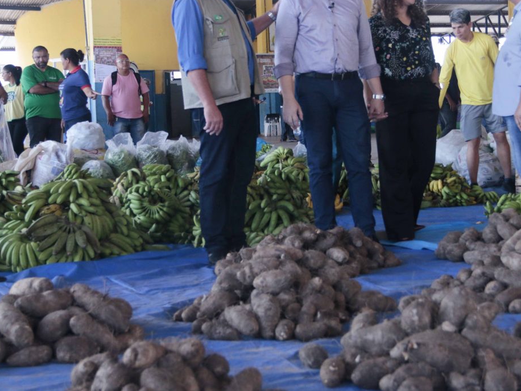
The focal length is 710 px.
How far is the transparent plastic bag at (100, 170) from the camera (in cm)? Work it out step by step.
Opposite edges: (81, 168), (113, 172)
Physical size ≈ 30.1 cm
Size in pixels = √((113 - 81)² + (172 - 168)²) = 32 px
Depth = focal length × physical size / size in pixels = 710 × 30.1 / 32 = 667.8 cm
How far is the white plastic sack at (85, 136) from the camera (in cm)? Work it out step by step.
Opposite edges: (65, 136), (104, 136)
Physical size ≈ 40.0 cm
Size in pixels = 104 - 65 = 39 px
Depth = focal length × physical size / size in pixels = 710 × 40.0 / 39 = 728.2 cm
